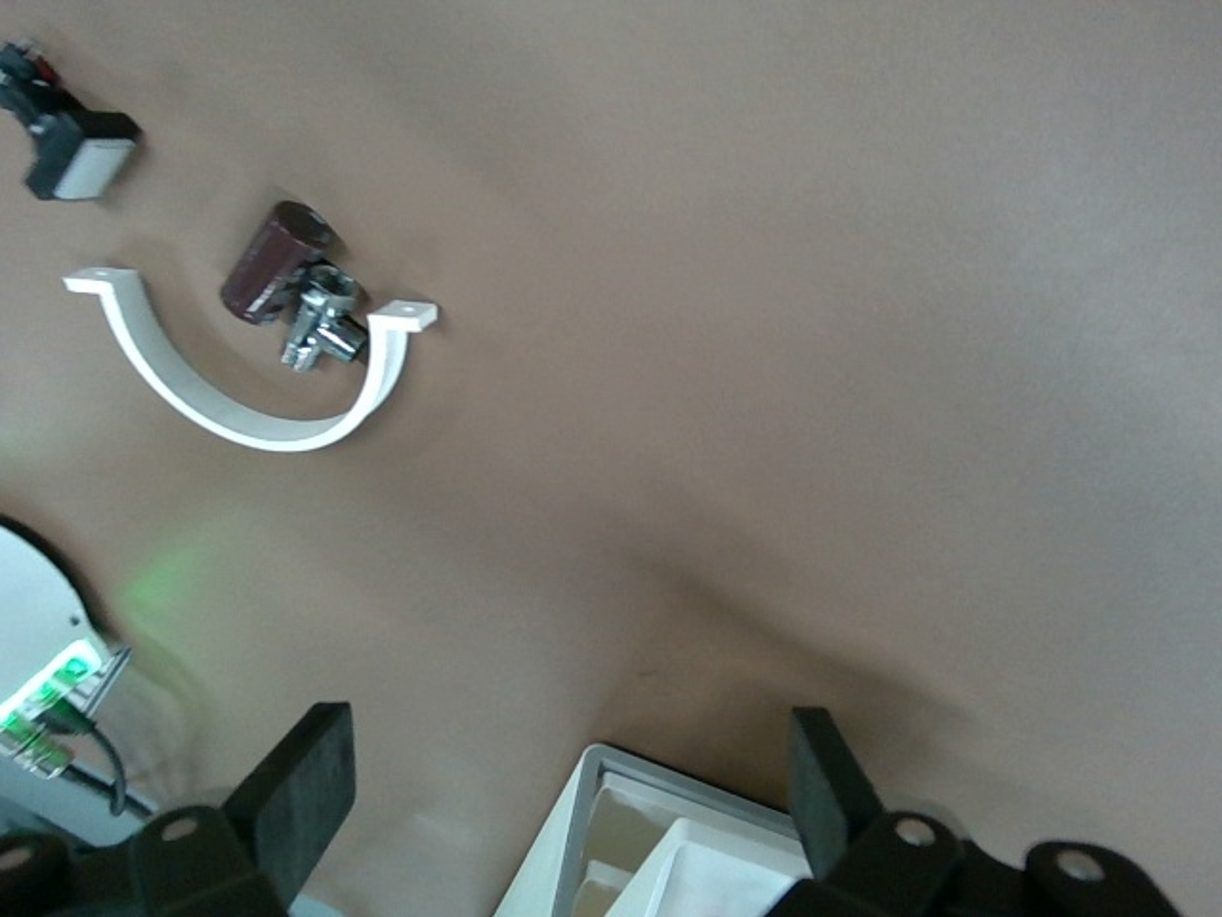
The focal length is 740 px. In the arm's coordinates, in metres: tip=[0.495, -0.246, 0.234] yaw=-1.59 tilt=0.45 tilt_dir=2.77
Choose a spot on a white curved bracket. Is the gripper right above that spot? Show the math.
White curved bracket: at (193, 396)
Spot straight below the gripper: (672, 357)
Gap right in the picture: about -0.272 m
Gap up in the picture: about -0.032 m
Picture right, in the arm's axes = (cos(yaw), sin(yaw)) = (cos(-1.59), sin(-1.59)) = (-0.019, -1.000)
Picture up, in the arm's axes = (-sin(yaw), cos(yaw)) = (1.000, -0.019)
Move = gap right * picture right + gap up * picture up = -0.272 * (-0.019, -1.000) + (-0.032) * (1.000, -0.019) = (-0.027, 0.273) m
Target = tip + move = (0.495, -0.246) + (-0.027, 0.273) = (0.468, 0.027) m
Distance to move = sqrt((-0.027)^2 + 0.273^2) = 0.274 m
Lined up (within 0.02 m)? 0.274 >= 0.02, so no
